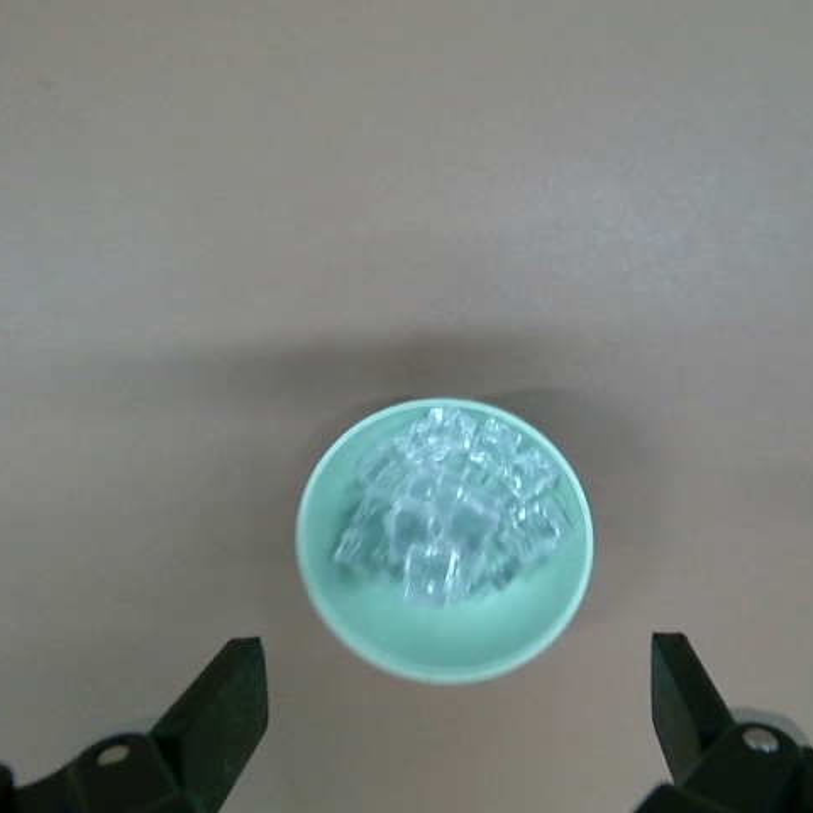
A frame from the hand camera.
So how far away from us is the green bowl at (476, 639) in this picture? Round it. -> Roughly 32 cm.
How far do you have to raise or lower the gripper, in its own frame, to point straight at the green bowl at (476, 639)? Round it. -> Down by 7 cm.
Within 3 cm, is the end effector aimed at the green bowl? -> No
